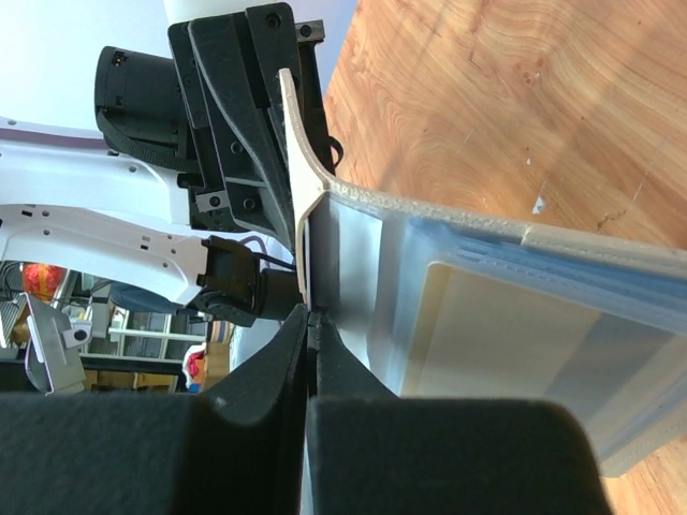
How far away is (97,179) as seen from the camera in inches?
13.37

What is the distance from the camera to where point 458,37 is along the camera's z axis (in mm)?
356

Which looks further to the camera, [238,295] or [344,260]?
[238,295]

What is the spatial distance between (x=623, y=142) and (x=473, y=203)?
0.11 metres

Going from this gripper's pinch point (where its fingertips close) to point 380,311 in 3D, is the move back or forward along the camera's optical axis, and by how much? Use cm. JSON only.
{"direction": "back", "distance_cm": 2.2}

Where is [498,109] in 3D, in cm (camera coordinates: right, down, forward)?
(9.9, -9.4, 29.6)

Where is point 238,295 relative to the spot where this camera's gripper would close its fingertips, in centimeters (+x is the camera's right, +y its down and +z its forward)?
(-10.5, 2.3, 35.2)

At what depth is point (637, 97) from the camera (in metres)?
0.20

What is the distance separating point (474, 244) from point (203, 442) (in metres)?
0.08

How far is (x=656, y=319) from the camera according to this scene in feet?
0.31

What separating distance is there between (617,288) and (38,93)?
0.79m

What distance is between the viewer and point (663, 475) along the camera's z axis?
0.561 feet

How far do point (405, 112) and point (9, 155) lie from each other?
12.64 inches

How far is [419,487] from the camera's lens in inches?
1.17

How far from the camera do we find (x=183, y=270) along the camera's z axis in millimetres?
471

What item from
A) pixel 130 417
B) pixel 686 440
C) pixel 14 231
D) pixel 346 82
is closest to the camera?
pixel 130 417

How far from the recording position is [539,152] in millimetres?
256

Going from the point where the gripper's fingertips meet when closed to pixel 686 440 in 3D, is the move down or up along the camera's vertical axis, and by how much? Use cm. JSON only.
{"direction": "down", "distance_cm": 4.6}

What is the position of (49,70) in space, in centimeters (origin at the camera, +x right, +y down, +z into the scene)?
(-41.5, -26.4, 63.3)

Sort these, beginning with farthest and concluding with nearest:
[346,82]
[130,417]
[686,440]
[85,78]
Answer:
1. [85,78]
2. [346,82]
3. [686,440]
4. [130,417]

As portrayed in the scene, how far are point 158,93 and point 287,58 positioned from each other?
0.12 m

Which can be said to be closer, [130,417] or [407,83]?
[130,417]

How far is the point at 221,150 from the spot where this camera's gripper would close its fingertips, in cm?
12.5

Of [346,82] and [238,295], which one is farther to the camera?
[346,82]

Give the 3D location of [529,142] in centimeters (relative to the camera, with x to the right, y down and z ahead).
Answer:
(10.6, -6.6, 26.5)

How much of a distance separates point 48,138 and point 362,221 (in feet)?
1.07

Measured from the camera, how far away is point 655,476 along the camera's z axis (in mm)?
174
